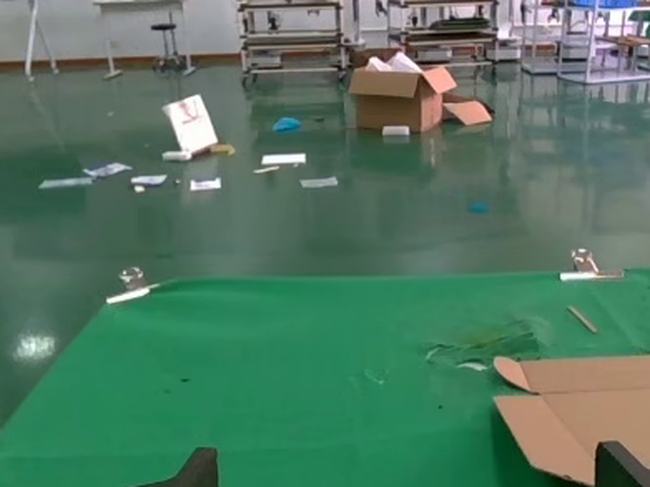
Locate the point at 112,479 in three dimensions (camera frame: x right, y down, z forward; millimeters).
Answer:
(-167, 186, 542)

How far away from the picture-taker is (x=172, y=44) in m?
5.807

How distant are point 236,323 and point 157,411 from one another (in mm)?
157

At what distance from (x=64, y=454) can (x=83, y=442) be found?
0.057 ft

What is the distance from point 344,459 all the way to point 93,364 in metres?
0.297

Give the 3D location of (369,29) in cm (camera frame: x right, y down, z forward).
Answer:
(38.1, -180.9, 540.2)

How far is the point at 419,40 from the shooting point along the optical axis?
17.086 ft

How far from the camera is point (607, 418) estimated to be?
52.0cm

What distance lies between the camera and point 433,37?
5.186m

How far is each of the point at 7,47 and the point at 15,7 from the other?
37.4cm

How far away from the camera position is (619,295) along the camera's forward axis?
75.5 cm

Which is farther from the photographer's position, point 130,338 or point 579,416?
point 130,338

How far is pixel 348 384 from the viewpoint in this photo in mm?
629

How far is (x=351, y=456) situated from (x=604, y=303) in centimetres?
37.1

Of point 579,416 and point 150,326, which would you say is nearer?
point 579,416

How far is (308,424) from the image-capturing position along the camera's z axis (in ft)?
1.908

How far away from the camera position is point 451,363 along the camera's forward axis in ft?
2.120

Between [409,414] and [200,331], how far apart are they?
268mm

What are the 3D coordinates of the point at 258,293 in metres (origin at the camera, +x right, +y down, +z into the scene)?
(-0.079, 0.060, 0.813)

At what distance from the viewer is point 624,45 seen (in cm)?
539.0
